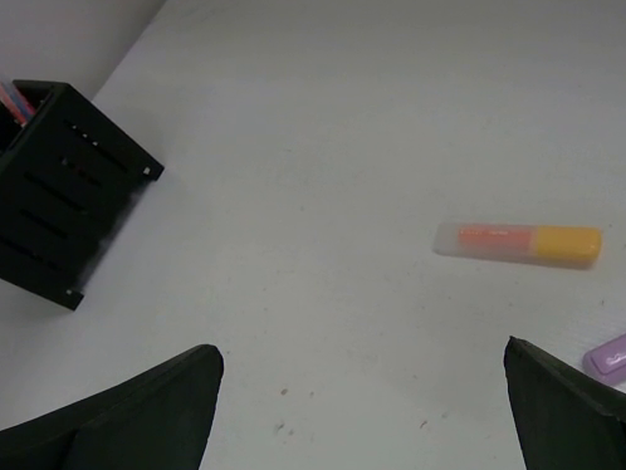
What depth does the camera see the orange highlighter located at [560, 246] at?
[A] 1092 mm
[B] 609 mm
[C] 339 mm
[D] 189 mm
C
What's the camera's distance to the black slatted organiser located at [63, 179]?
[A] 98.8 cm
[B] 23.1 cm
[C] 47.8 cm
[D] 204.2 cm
C
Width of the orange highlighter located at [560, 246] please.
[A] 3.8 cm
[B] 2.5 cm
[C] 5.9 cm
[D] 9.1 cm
B
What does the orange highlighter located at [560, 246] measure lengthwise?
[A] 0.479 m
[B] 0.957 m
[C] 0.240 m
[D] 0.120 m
D
